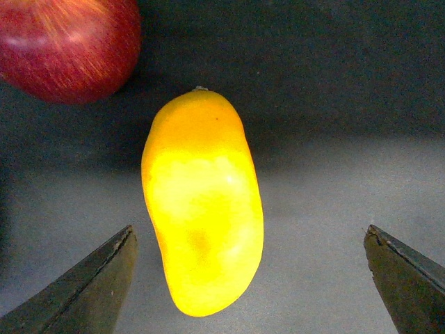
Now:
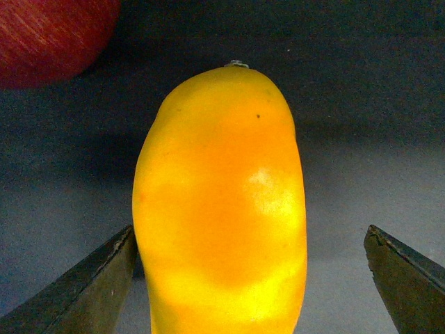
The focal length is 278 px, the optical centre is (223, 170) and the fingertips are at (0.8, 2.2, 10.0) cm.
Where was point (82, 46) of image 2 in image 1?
[119, 76]
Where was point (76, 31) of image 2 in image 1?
[117, 67]
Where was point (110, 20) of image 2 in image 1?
[136, 59]
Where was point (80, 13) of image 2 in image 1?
[120, 57]
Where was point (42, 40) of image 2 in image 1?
[100, 74]
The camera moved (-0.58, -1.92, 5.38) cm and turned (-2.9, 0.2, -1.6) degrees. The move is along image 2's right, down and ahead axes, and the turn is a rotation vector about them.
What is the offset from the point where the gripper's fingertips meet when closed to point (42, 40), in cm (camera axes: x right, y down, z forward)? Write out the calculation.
Match in image 1: (100, 74)
Lens distortion: small
Corrected for the turn = (100, 74) rotated by (2.9, -0.2, 1.6) degrees = (99, 54)
Shift in x = 99 − 42 = 57 px
Pixels from centre = 99 − 223 = -124 px
Depth = (focal length × move right − pixels from centre × move ahead) ÷ shift = (278 × (-0.58) − (-124) × 5.38) ÷ 57 = (-161.24 − (-667.12)) ÷ 57 = 505.88 ÷ 57 = 8.9 cm
Right of the camera = (x − centre x) × depth ÷ focal length = (42 − 223) × 8.9 ÷ 278 = -5.8 cm
Down from the camera = (y − centre y) × depth ÷ focal length = (40 − 170) × 8.9 ÷ 278 = -4.2 cm
From the fingertips = (right, down, depth) − fingertips = (-5.8, -4.2, 8.9) − (0.8, 2.2, 10.0) = (-6.6, -6.4, -1.1) cm
Would closing now pinch that exact spot? no
